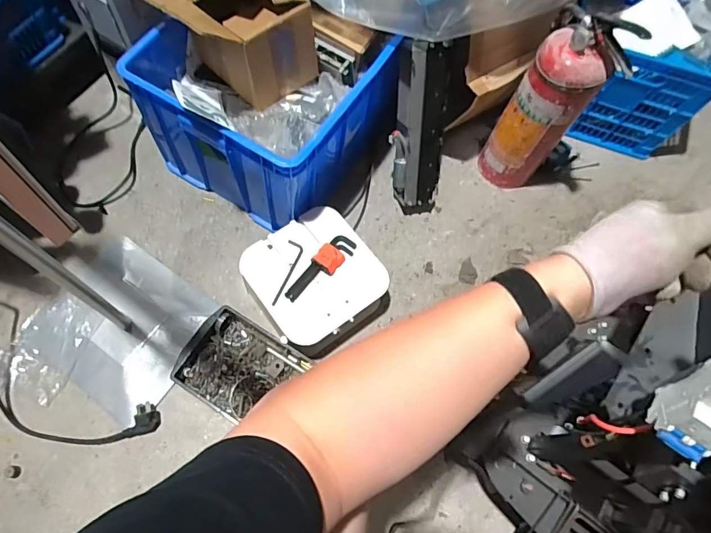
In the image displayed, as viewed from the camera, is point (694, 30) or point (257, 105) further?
point (694, 30)

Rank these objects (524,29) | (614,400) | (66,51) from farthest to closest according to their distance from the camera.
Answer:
(66,51) → (524,29) → (614,400)

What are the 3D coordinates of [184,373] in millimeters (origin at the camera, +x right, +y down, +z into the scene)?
(-335, 210, 836)

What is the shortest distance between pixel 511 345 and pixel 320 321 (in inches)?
21.69

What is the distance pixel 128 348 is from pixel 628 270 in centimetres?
88.6

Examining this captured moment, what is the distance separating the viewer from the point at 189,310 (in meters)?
0.93

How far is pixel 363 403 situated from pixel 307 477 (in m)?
0.06

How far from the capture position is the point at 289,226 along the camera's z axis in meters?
0.92

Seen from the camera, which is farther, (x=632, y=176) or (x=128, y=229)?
(x=632, y=176)

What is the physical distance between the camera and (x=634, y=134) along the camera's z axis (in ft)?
3.81

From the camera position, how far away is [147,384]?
85.4 centimetres

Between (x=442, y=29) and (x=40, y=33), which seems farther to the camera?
(x=40, y=33)

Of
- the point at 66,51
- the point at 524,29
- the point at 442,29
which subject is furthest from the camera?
the point at 66,51

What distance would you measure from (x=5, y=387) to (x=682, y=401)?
3.511ft

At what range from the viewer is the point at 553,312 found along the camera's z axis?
32.1 centimetres

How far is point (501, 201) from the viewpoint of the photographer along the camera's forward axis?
1.12 m

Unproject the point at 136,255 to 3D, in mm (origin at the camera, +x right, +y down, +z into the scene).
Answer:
(-506, -25, 977)

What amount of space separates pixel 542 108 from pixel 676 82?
1.179ft

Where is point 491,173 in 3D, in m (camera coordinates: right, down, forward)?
(0.332, -0.230, 1.121)

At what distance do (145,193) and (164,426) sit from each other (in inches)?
21.79

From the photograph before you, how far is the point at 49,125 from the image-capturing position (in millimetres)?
1021

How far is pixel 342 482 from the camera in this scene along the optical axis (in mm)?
290

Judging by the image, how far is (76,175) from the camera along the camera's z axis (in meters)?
1.05
